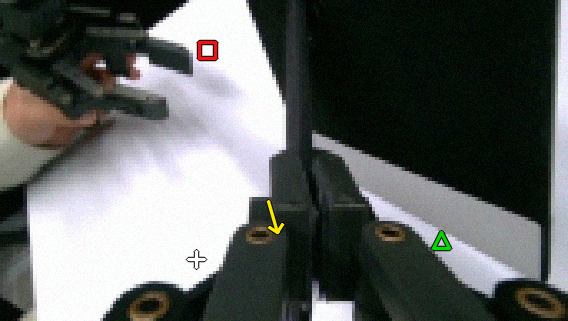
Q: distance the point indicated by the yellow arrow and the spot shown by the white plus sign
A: 17.6 cm
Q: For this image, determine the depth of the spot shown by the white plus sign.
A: 22.9 cm
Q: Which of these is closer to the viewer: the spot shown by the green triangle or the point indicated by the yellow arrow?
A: the point indicated by the yellow arrow
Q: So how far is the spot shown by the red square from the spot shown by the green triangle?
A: 30.8 cm
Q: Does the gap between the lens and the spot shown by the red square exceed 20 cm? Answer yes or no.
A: yes
